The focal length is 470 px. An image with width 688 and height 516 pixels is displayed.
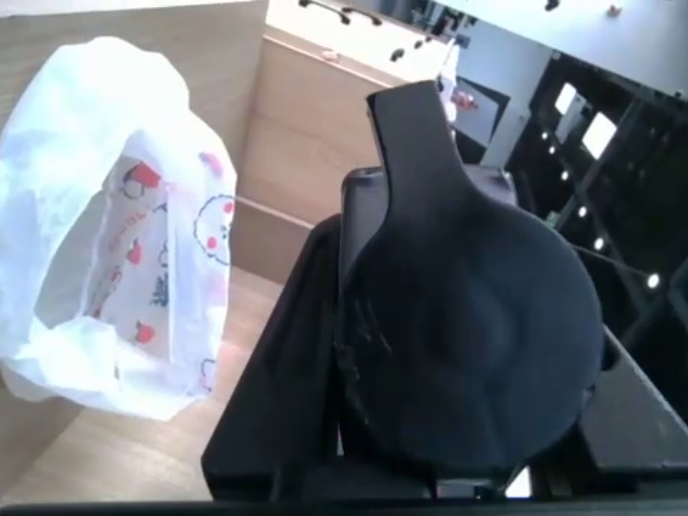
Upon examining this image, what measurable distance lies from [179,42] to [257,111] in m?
0.29

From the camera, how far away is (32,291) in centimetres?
33.2

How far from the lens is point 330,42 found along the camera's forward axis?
81.8 cm

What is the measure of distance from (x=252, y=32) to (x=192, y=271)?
14.38 inches

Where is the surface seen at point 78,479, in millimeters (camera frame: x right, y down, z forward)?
(-292, 245, 534)

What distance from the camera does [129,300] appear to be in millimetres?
532

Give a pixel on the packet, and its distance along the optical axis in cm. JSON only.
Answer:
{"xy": [134, 258], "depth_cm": 52.9}

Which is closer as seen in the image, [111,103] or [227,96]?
[111,103]

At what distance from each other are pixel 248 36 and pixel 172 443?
0.54 metres

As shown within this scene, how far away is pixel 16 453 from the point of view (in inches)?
20.93

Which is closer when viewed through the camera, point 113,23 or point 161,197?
point 113,23

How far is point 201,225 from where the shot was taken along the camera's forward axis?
477 millimetres

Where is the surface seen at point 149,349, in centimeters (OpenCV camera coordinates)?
(-21.3, 10.1, 53.2)

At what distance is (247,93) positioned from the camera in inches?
28.45

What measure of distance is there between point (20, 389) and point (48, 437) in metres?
0.14

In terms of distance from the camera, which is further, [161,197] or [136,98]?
[161,197]

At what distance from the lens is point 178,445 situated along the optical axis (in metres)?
0.60

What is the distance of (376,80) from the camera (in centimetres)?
72.4
